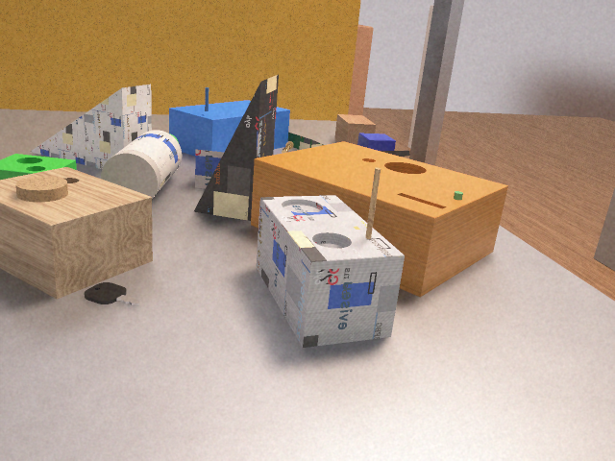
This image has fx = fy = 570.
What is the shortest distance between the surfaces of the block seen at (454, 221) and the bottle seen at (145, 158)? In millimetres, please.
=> 107
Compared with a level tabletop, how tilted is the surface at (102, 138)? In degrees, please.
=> 90
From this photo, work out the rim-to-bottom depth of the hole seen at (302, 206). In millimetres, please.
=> 5
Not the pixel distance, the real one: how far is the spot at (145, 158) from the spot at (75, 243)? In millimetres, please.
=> 197
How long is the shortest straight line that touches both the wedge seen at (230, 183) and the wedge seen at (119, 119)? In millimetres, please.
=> 132
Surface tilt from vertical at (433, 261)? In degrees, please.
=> 0
